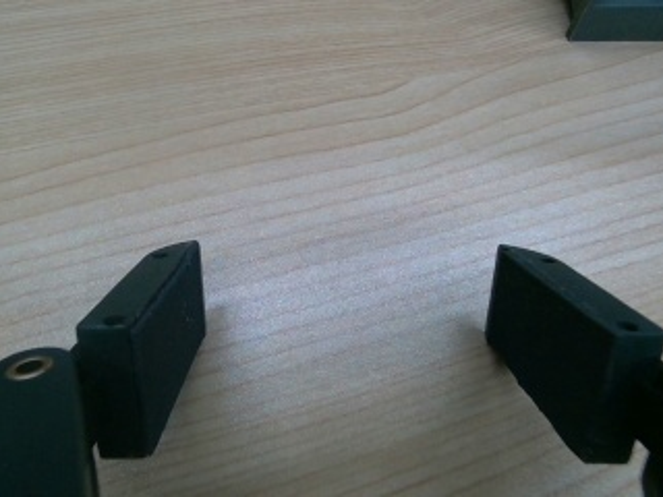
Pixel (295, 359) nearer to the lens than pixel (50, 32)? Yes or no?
yes

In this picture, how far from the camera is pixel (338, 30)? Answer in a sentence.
Pixel (338, 30) appears at a camera distance of 16.3 centimeters.

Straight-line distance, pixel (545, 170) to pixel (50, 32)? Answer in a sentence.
The distance of pixel (545, 170) from pixel (50, 32) is about 17.5 centimeters.

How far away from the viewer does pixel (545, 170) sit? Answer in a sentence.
Pixel (545, 170) is at a depth of 13.7 centimeters.

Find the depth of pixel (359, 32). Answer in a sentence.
Looking through the camera, pixel (359, 32) is about 16.4 centimeters away.

